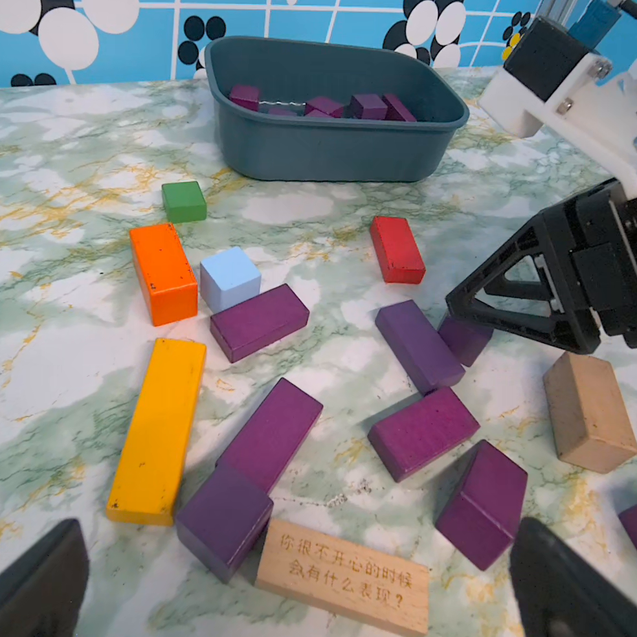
- Should a hand pushing the red block at <396, 249> toward the gripper rest on its right side, camera's view?
- yes
- In a frame centered on the purple brick at <263, 449> with image x pointing right, is the x coordinate of the red block at <396, 249> positive or negative?
- positive
